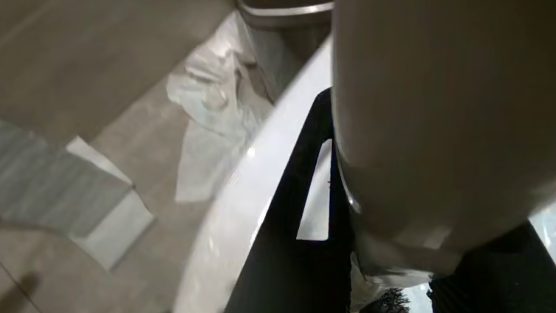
1. Tell me the distance from the viewpoint to pixel x=221, y=272. In cm, please. A rough figure will do.
31 cm.
2. what is distance between pixel x=18, y=107 and pixel x=7, y=7
In cm, please. A rough figure will do.
16 cm.
3. Can you see whether pixel x=103, y=181 or pixel x=7, y=7 is farther from the camera?
Pixel x=103, y=181.
4. camera to pixel x=59, y=69 distance pls
In cm, please. A rough figure will do.
65 cm.
5. So how far away from us is pixel x=35, y=307 in this picture? In cm, please. A rough figure will do.
77 cm.
6. depth of pixel x=204, y=286
In cm, please. A rough figure will do.
31 cm.
7. From where this photo was taken, how far away is pixel x=18, y=107? In cm, please. A rough figure will do.
66 cm.
